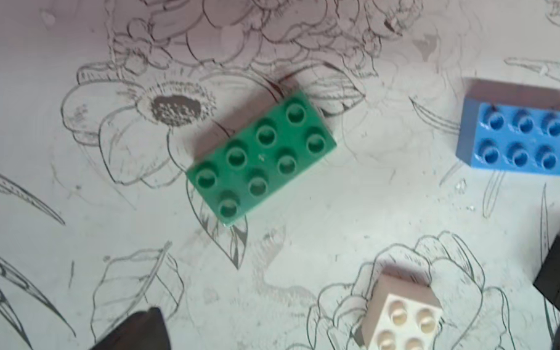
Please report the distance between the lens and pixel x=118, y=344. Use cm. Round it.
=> 10 centimetres
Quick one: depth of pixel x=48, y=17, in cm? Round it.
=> 20 centimetres
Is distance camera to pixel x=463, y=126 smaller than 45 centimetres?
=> yes
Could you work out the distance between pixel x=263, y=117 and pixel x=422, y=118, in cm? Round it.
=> 8 centimetres
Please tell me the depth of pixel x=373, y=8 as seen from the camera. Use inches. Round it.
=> 8 inches
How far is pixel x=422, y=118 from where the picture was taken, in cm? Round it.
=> 21 centimetres
